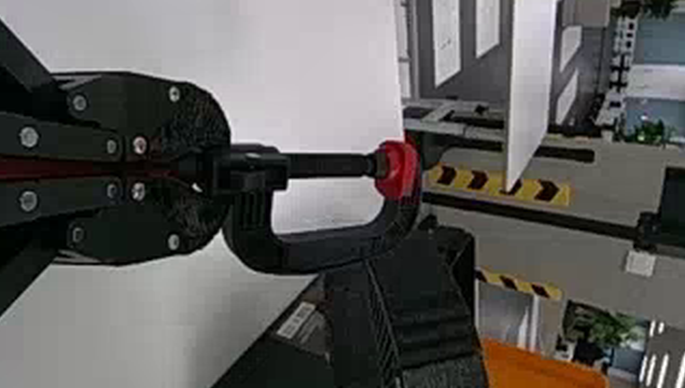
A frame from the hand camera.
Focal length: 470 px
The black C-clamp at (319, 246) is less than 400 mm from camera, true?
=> Yes.
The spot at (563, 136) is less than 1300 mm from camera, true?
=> No.
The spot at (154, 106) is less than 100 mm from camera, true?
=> No.
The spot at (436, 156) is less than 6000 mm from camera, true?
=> Yes.
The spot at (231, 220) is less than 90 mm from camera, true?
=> No.
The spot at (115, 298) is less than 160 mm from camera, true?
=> No.
